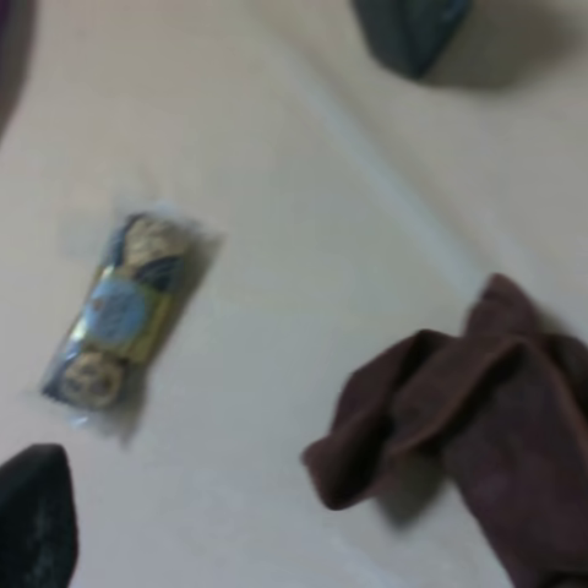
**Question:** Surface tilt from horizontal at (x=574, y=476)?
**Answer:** 28°

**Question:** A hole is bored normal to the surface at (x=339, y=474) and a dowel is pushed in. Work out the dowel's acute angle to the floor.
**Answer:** 47°

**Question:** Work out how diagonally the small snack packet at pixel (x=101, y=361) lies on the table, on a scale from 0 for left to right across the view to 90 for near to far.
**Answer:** 68°

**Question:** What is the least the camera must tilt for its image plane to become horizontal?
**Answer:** 22°

